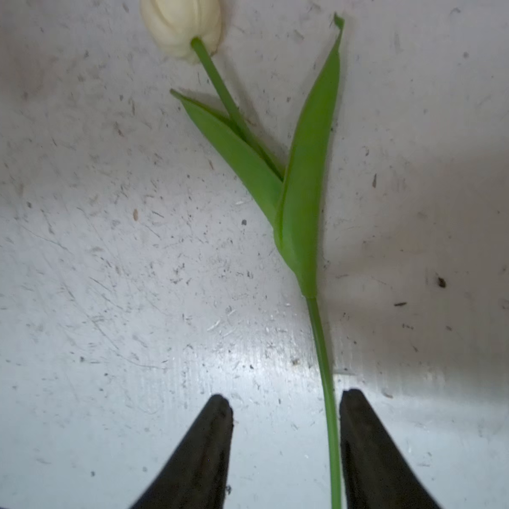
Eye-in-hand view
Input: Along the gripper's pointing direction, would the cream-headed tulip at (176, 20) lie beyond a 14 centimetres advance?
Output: No.
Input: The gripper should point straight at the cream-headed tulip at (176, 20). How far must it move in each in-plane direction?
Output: Left 5 centimetres and up 12 centimetres.
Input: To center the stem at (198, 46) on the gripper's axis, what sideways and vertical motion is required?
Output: Left 4 centimetres and up 11 centimetres.
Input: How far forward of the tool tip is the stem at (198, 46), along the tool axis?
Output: 10 centimetres.
